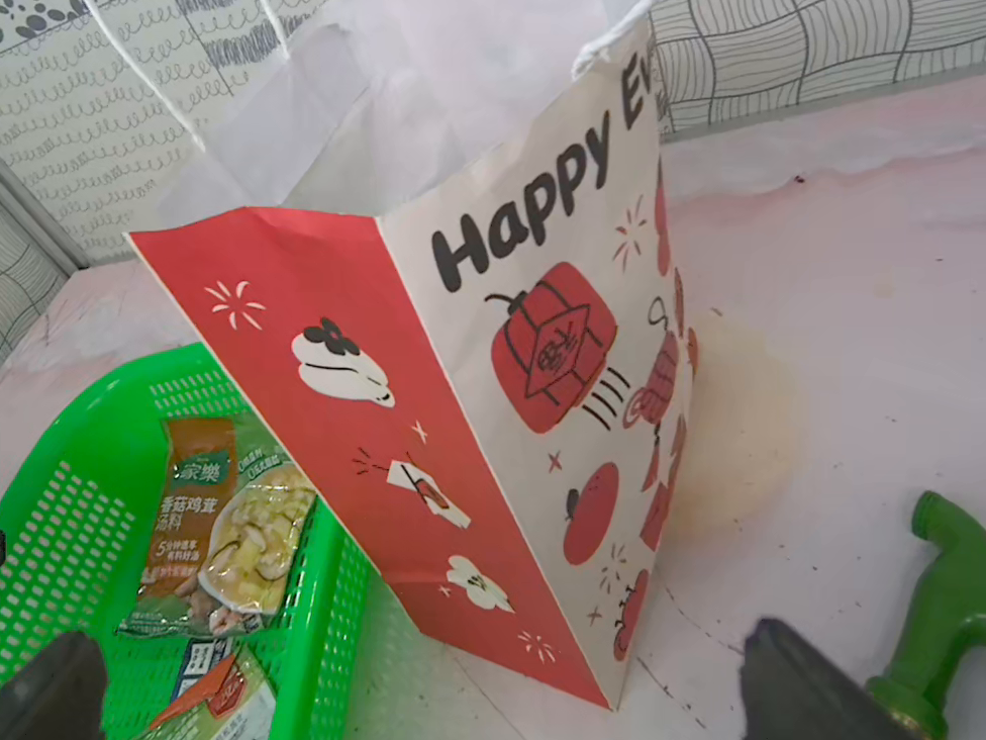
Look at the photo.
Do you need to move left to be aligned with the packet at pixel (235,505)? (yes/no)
Yes.
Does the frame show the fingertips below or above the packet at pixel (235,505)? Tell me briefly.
In the frame, the fingertips are below the packet at pixel (235,505).
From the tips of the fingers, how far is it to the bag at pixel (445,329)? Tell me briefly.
Roughly 9.7 cm.
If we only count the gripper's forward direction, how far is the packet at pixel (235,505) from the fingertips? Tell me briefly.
28.6 cm along the approach axis.
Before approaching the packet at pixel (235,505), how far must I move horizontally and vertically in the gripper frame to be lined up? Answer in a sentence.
You'd move 12.4 cm left and 25.4 cm down.
